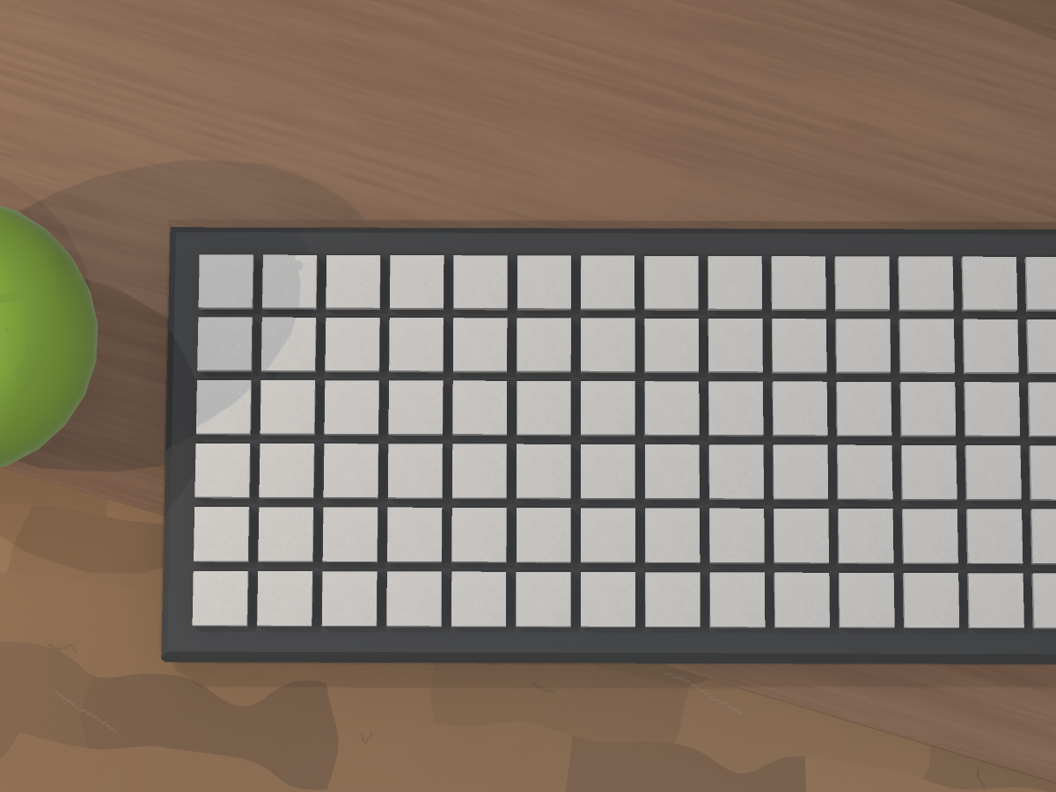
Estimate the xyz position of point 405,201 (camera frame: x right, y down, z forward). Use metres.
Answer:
(-0.037, -0.059, 1.032)

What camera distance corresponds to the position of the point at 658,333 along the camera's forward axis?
1.008 metres

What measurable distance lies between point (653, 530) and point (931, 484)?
0.083 meters

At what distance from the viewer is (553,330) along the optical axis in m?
1.008

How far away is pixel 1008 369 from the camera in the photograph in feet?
3.300

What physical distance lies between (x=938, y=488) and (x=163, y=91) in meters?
0.265

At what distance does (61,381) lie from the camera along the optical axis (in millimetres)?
969

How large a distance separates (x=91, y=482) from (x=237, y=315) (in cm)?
6.7

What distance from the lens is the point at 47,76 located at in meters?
1.039

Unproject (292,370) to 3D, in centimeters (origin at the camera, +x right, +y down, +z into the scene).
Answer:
(-7.0, -0.7, 100.7)

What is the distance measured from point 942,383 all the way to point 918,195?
2.49 inches

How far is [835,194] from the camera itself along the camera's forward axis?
1.032m

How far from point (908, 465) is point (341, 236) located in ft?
0.599

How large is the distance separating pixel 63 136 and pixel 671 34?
18.9 cm

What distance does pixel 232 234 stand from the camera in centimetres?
101.6

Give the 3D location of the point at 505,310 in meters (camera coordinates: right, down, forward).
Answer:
(-0.007, -0.026, 1.012)

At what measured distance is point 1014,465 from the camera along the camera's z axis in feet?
3.284

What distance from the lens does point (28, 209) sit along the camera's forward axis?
1.032 meters
